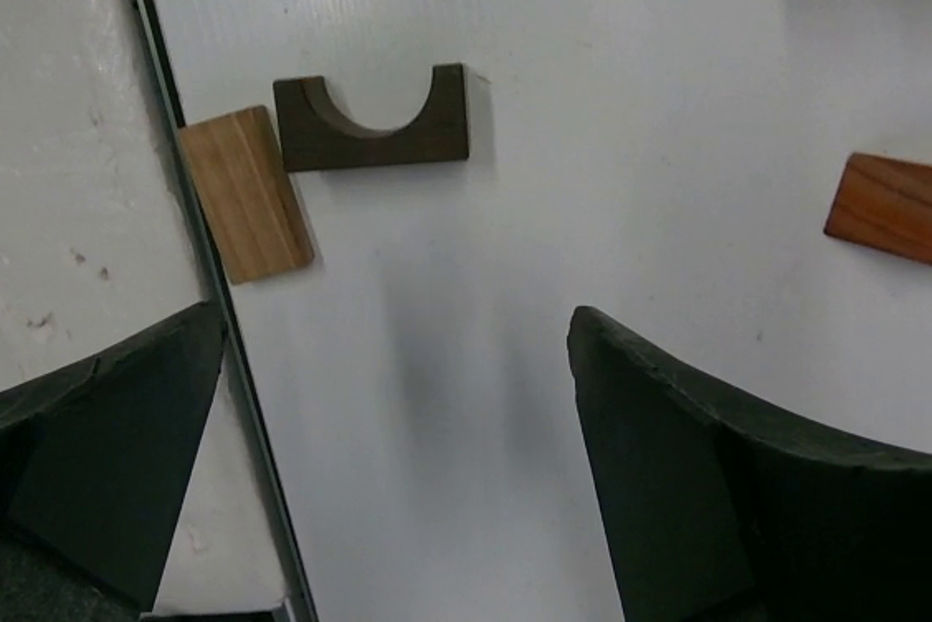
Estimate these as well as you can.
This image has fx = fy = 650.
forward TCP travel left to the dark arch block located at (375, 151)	70 millimeters
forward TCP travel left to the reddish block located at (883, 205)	62 millimeters
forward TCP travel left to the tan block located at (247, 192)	76 millimeters
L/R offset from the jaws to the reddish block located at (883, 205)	157 millimeters to the right
